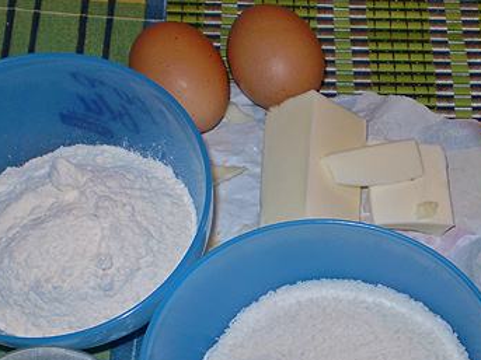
the butter block seen at (306, 160) distance to camera (cm)	43
the brown egg seen at (184, 69) camera distance (cm)	44
true width of the butter block seen at (306, 160) (cm)	5
